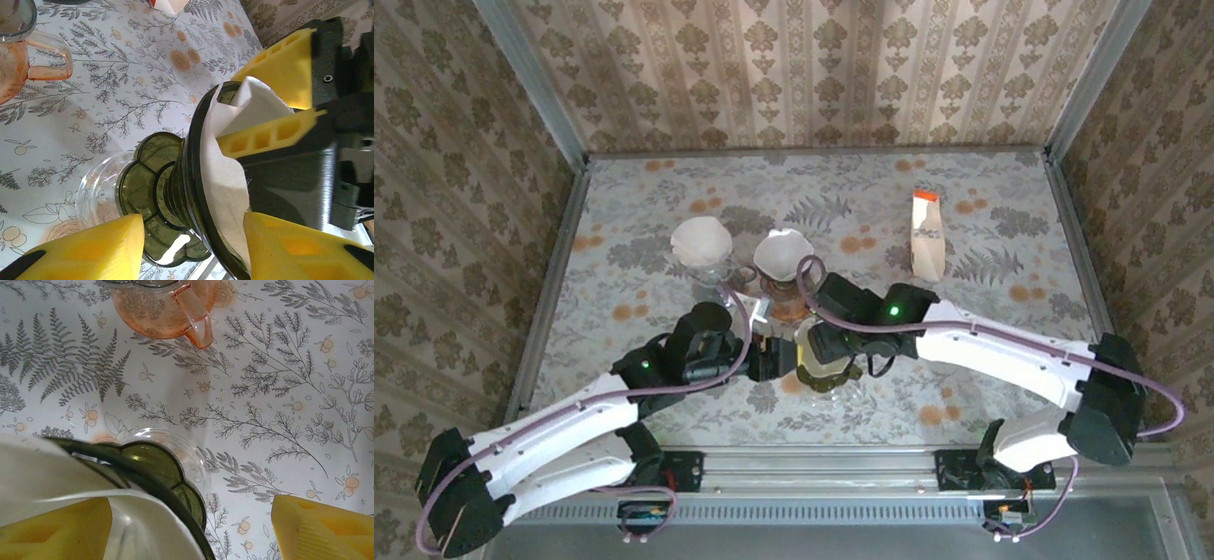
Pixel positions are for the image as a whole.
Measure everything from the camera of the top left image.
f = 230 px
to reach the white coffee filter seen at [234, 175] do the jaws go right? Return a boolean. true
